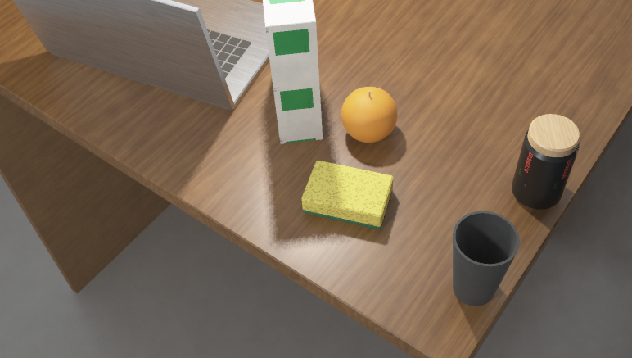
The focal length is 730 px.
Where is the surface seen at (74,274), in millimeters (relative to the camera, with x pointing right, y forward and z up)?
(-600, 1836, -238)

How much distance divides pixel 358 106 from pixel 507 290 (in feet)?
1.017

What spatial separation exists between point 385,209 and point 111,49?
472mm

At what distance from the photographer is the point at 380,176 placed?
3.177 ft

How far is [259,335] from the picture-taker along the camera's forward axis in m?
1.786

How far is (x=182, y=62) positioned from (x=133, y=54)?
3.50 inches

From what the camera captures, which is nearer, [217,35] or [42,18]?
[42,18]

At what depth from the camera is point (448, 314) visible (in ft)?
2.870

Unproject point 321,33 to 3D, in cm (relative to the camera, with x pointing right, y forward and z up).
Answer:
(0.9, 119.3, 23.6)

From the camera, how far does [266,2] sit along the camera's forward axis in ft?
2.980

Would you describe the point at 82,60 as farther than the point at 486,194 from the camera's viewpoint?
Yes

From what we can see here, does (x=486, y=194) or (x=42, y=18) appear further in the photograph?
(x=42, y=18)

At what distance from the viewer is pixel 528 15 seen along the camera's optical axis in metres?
1.198

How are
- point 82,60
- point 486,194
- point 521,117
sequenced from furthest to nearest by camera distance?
1. point 82,60
2. point 521,117
3. point 486,194

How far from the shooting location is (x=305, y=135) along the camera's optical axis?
3.421ft

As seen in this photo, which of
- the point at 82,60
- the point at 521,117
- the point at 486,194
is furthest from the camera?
the point at 82,60

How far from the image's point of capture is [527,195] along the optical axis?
943 mm

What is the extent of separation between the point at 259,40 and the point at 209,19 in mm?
102

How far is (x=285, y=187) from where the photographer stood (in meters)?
1.004

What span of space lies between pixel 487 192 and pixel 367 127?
0.183 meters

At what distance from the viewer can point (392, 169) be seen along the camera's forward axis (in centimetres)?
101.4

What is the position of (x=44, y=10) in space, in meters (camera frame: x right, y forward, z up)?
(-0.393, 1.069, 0.244)

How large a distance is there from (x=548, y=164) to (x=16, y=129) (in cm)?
105.5
